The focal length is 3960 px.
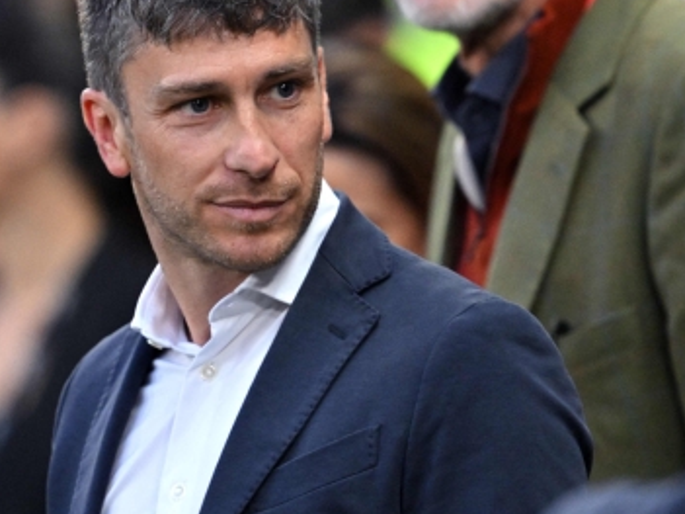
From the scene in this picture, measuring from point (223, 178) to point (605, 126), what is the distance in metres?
1.63

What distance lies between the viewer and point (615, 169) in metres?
6.21

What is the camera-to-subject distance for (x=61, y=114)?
11069 mm

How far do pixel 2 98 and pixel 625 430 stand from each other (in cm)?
531

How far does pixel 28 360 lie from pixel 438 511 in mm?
6047

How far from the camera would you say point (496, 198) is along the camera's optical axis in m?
6.75

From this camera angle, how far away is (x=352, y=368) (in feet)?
15.4

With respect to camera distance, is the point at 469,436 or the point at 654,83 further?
the point at 654,83

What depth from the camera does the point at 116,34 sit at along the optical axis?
4874 millimetres

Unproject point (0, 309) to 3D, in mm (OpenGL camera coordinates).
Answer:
(-942, -145, -10941)

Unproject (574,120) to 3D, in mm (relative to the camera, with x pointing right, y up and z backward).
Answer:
(373, 219, -6365)

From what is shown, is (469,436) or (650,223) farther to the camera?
(650,223)

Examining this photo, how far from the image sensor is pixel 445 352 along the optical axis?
4.55 metres

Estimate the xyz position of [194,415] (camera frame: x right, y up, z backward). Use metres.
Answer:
(-0.18, -0.19, -4.87)

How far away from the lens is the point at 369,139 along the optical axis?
875cm

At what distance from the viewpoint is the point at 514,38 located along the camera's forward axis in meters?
6.69

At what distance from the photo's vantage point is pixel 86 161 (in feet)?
36.4

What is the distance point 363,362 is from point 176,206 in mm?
358

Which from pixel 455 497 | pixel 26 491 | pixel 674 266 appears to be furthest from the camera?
pixel 26 491

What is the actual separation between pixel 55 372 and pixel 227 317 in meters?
5.33

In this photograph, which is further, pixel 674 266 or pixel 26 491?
pixel 26 491

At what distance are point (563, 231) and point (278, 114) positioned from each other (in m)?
1.49

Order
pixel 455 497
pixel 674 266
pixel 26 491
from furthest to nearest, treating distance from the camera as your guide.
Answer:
pixel 26 491
pixel 674 266
pixel 455 497
